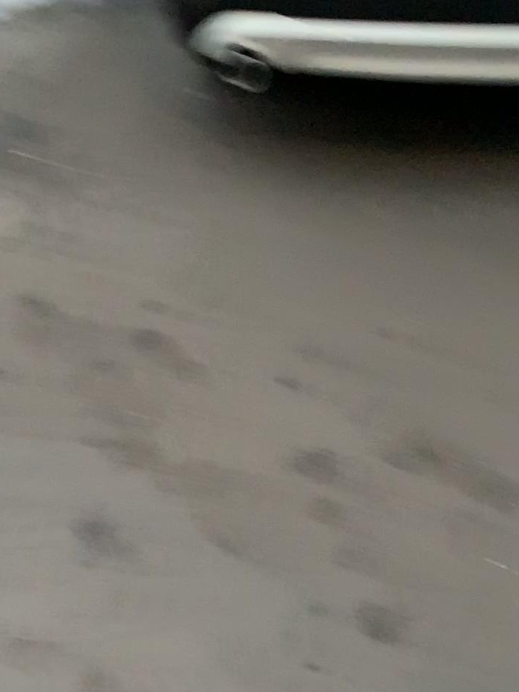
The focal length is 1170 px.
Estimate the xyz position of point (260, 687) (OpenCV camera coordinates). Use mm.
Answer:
(2, 479, 1628)

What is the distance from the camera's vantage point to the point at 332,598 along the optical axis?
5.78 ft

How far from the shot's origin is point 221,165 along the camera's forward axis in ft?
10.1

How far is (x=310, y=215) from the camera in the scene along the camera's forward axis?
9.26 ft

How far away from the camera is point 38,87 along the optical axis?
3.61m

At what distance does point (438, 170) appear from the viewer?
3.01m

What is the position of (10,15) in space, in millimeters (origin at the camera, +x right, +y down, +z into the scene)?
(-881, -1169, 4173)

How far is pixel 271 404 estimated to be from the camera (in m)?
2.19

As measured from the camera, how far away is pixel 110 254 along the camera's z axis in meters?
2.69

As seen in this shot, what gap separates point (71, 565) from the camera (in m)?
1.85

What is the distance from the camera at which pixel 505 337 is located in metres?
2.34
